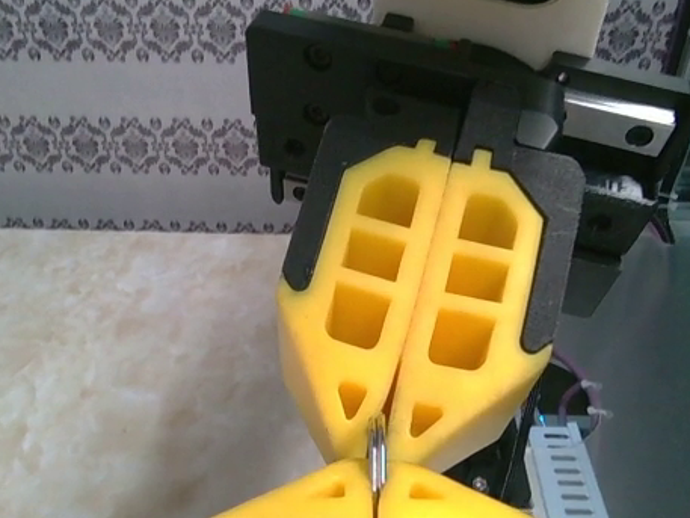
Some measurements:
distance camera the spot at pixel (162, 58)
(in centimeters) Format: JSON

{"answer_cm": 64.8}

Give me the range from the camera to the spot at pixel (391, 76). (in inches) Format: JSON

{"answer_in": 5.1}

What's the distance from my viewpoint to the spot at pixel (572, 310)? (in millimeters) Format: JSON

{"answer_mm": 163}

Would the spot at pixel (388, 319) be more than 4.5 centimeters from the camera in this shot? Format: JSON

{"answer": true}

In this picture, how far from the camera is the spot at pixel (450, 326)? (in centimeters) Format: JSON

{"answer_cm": 10.8}

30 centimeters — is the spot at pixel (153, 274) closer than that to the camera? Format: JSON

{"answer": false}

